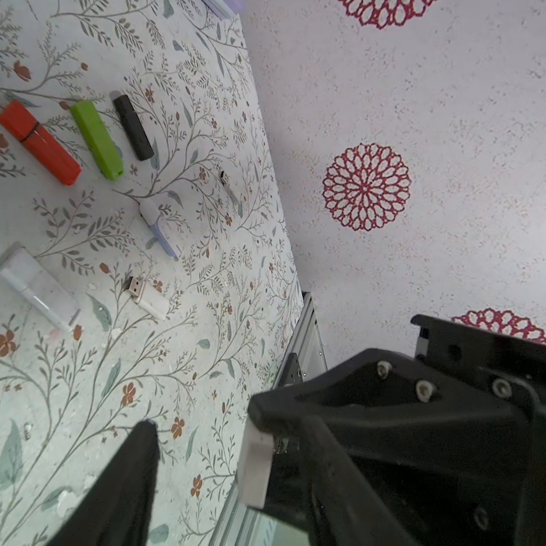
Q: What's the left-right and up-down distance between where the gripper is pointing and the red drive at (17,119)?
A: left by 5.2 in / up by 2.5 in
Q: What is the fingertip distance to the short white usb drive at (147,298)?
A: 7.7 in
Q: How far past the fingertips, in the pointing direction, is the red drive at (17,119)?
A: 5.8 in
